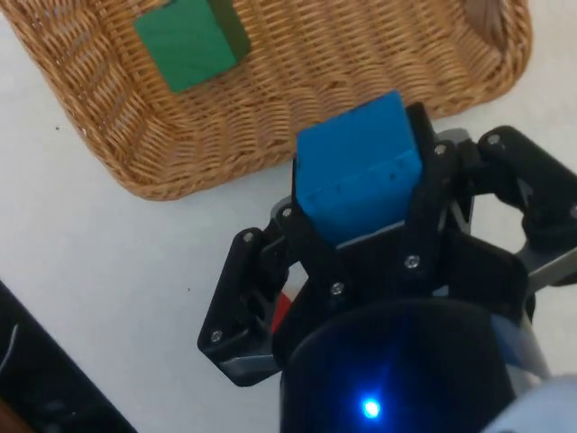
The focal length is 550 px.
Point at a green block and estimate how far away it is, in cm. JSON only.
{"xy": [195, 40], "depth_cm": 33.6}
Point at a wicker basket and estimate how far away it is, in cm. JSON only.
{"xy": [325, 56], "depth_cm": 38.5}
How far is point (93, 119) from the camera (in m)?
0.387
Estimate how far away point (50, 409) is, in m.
1.529
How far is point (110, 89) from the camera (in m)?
0.399
